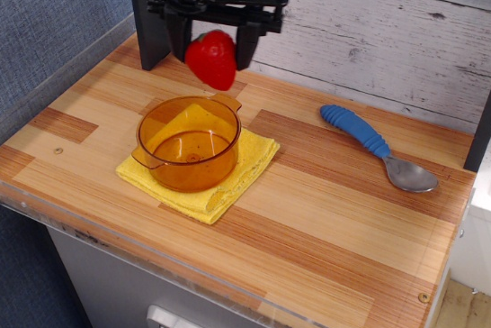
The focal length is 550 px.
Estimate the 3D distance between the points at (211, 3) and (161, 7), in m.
0.04
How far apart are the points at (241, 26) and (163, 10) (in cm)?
6.1
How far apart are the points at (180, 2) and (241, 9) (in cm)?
4.5
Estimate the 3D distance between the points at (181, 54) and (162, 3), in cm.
4.3
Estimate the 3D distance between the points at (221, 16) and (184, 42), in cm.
3.7
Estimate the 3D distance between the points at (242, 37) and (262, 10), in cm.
2.4
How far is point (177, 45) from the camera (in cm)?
41.9
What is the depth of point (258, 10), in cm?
39.5
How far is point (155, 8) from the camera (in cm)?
40.4
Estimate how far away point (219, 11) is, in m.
0.40
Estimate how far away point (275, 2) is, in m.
0.39
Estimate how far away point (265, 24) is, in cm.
40.2
